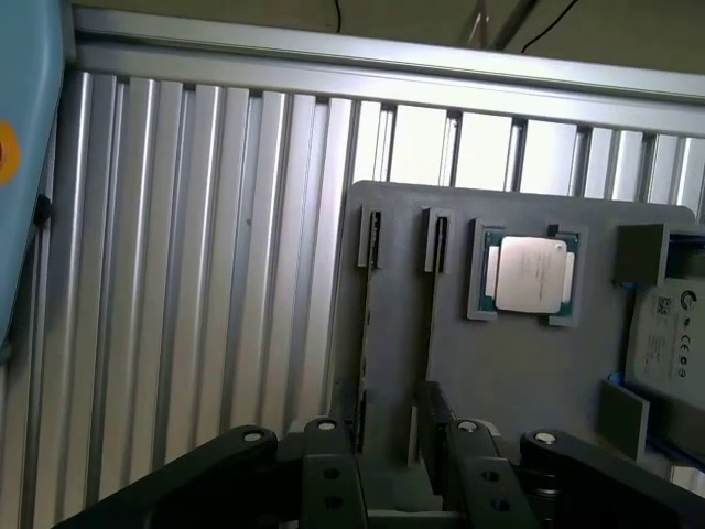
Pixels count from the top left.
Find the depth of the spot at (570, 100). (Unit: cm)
The spot at (570, 100) sits about 25.9 cm away.

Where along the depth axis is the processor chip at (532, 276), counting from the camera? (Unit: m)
The camera is 0.243 m from the processor chip at (532, 276).

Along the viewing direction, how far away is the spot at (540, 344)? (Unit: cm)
It's 25.8 cm away.

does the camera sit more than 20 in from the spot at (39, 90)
Nope

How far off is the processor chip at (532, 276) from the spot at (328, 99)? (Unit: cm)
Looks like 15.8 cm.

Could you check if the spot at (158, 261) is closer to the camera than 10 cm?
Nope

